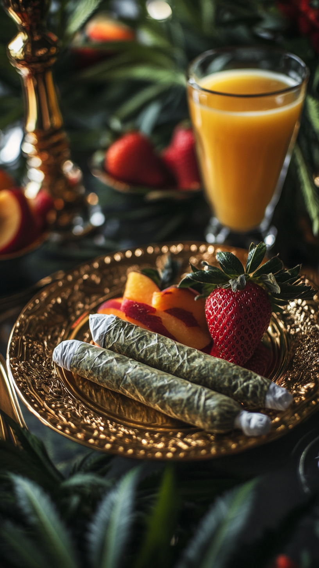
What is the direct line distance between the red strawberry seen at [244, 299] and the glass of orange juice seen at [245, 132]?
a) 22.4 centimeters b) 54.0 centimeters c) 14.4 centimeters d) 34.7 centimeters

c) 14.4 centimeters

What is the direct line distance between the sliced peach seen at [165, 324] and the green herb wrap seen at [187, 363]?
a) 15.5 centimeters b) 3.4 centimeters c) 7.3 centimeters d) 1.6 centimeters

b) 3.4 centimeters

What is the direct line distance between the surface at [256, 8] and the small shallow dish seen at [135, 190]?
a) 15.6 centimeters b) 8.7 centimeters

a) 15.6 centimeters

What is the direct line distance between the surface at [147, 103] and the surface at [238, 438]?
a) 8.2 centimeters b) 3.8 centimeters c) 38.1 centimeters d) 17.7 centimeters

c) 38.1 centimeters

